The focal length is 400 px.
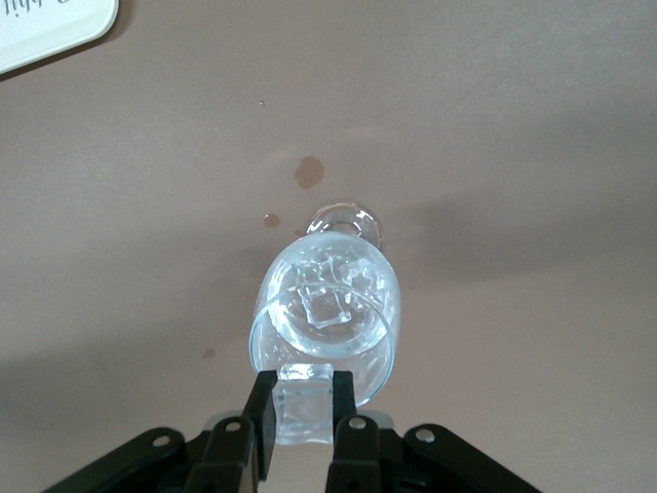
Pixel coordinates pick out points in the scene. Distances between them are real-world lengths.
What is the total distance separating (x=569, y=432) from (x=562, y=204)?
0.233 m

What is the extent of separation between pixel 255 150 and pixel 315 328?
0.654 ft

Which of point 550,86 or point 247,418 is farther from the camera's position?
point 550,86

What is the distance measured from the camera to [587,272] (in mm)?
350

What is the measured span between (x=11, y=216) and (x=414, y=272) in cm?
39.1

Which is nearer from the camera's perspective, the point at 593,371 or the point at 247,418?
the point at 247,418

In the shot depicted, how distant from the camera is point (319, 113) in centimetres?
33.5

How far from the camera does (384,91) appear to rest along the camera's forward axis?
0.326 m

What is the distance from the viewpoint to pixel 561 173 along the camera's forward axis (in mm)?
330

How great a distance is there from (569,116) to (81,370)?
20.85 inches

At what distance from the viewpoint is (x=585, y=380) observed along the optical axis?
37.7 cm

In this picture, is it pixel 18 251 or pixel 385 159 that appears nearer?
pixel 385 159

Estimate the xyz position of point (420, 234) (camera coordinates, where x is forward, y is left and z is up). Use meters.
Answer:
(0.355, -0.080, 0.012)

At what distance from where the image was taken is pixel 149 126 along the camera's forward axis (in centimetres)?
35.0

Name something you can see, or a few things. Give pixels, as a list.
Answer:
- clear stemmed wine glass (326, 307)

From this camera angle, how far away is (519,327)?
0.369 m

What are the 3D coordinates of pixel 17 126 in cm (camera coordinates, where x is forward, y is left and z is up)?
(35.9, 28.6, 11.1)

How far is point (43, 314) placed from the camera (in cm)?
41.0
